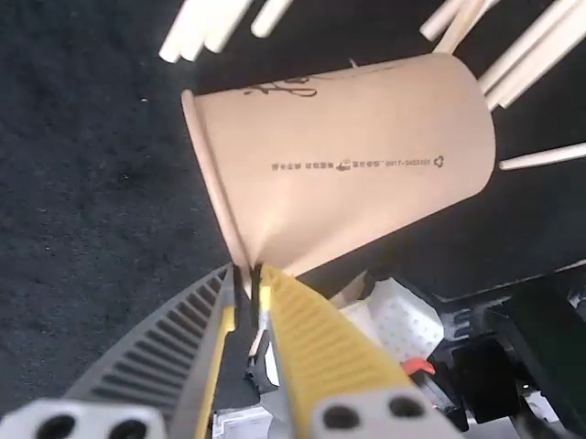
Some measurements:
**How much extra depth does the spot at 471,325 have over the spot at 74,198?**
About 9.3 cm further away.

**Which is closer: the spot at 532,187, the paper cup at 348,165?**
Looks like the paper cup at 348,165.

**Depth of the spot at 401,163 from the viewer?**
The spot at 401,163 sits about 14.3 cm away.

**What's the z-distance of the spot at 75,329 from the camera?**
22.7 cm.

